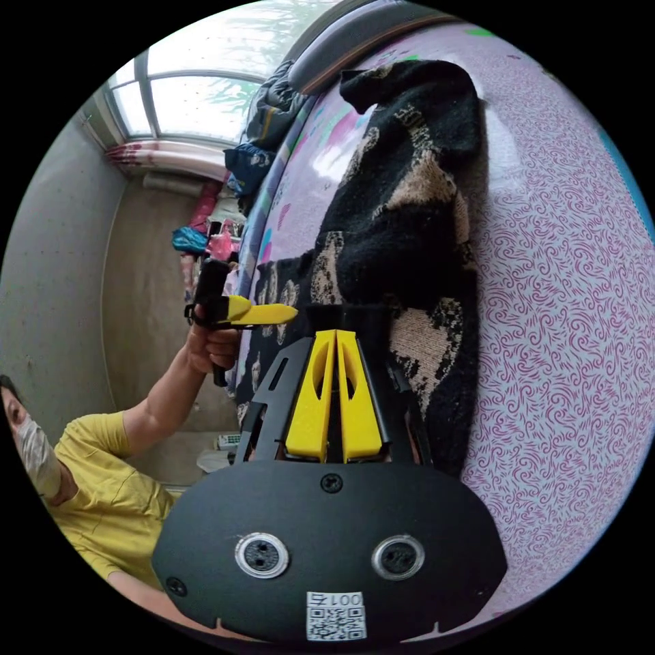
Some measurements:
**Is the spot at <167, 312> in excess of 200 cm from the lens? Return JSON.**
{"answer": true}

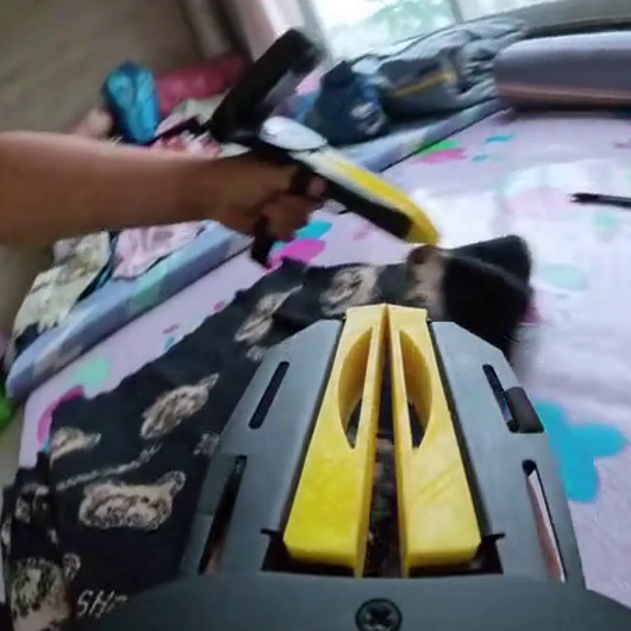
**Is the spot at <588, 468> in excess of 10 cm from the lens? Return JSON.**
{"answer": true}

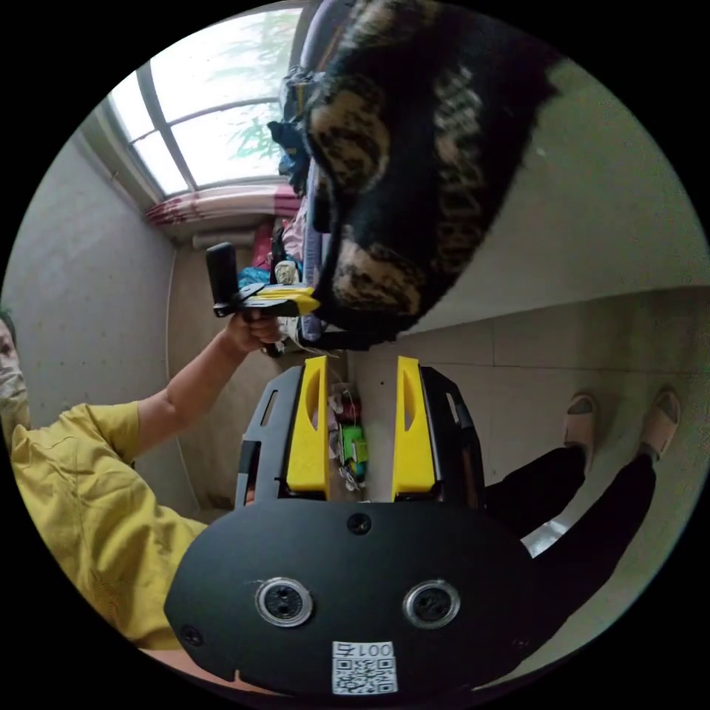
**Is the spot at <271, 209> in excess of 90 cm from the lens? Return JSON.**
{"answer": true}

